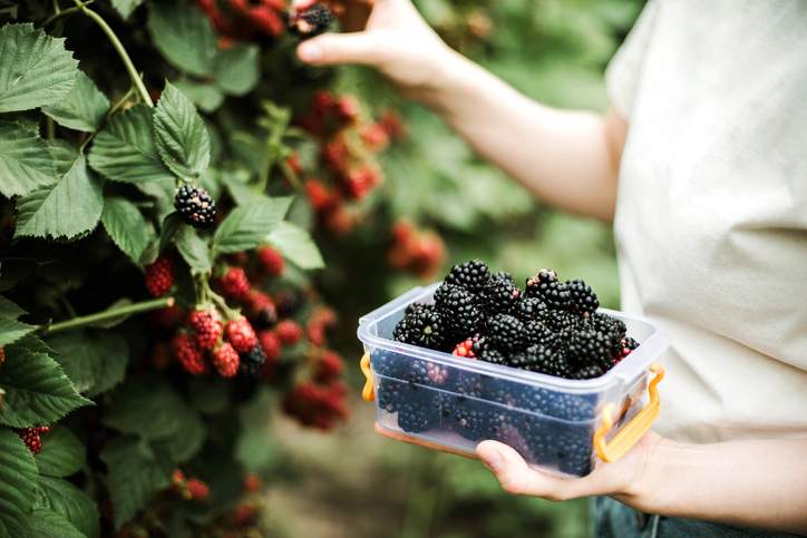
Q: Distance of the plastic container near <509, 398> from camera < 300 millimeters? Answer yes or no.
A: No
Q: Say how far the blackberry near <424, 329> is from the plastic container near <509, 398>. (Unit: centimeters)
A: Approximately 6.2 centimeters.
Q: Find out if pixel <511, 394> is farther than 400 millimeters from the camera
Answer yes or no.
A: Yes
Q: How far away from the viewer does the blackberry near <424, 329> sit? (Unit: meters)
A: Estimated at 0.582 meters.
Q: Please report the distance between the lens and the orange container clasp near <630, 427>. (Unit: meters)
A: 0.564 meters, roughly.
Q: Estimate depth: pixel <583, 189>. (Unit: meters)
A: About 0.796 meters from the camera.
